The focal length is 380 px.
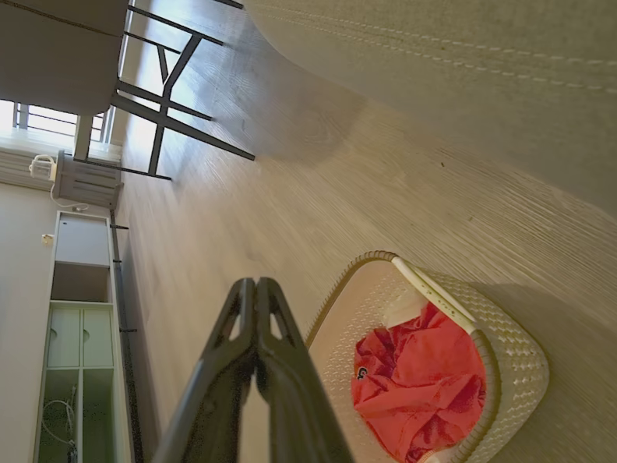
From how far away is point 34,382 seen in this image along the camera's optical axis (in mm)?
1856

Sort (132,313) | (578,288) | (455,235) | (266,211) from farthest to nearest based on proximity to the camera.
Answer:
1. (132,313)
2. (266,211)
3. (455,235)
4. (578,288)

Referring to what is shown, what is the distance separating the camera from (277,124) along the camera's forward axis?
1040 millimetres

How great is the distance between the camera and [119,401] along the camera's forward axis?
1684 mm

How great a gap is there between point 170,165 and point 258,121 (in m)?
1.051

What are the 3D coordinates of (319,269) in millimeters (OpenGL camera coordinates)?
(22, -78, -809)

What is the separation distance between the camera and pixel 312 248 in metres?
0.838

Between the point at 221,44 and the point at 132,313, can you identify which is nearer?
the point at 221,44

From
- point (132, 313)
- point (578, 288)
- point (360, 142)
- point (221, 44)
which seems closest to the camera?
point (578, 288)

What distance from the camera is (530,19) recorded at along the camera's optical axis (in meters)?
0.158

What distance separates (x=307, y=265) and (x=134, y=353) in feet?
5.932

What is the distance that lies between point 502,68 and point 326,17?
0.463 feet

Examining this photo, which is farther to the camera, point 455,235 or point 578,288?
point 455,235

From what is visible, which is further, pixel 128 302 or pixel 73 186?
pixel 73 186

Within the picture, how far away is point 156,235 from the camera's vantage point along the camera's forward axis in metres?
2.088

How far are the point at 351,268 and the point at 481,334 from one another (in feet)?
0.566

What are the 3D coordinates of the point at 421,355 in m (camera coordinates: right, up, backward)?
(0.136, -0.151, -0.498)

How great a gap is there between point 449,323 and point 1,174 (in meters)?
3.920

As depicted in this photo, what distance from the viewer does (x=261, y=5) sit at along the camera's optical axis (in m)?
0.365

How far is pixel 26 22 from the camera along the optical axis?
2.246 feet

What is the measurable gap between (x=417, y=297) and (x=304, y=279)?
1.155 feet

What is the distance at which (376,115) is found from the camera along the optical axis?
2.378 ft

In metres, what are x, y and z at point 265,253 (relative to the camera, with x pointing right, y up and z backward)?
(-0.115, -0.058, -1.009)
